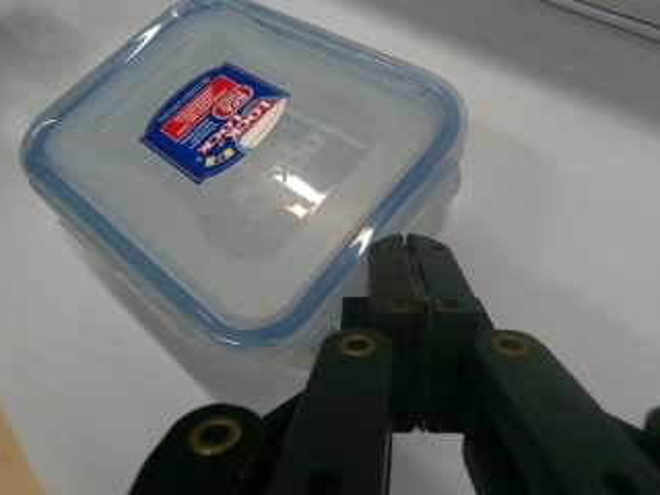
(1) Are the camera and the point at (9, 392) separated by more than 7 cm?
Solution: Yes.
(2) Which is the more faraway one, the point at (38, 87) or the point at (506, 172)?
Solution: The point at (38, 87) is farther.
(3) what depth is the point at (168, 341) at
[cm]
Solution: Around 16.3 cm.
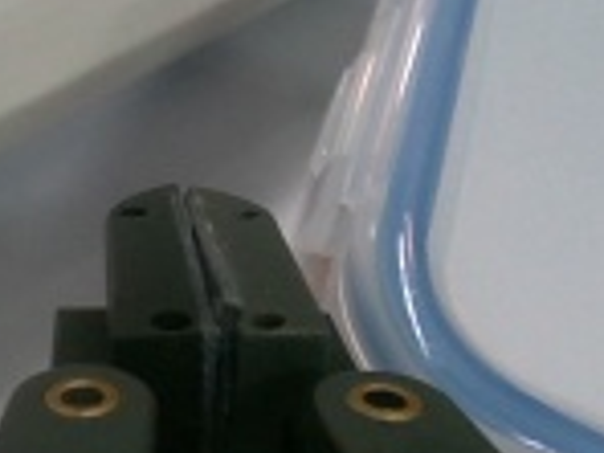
(4) Are the camera and the point at (59, 406) separated by more than 3.4 cm?
Solution: Yes.
(5) Which is the more faraway one, the point at (283, 189) or the point at (279, 348)?
Solution: The point at (283, 189) is farther.
(6) what depth is the point at (108, 99) at
[cm]
Solution: Around 17.7 cm.
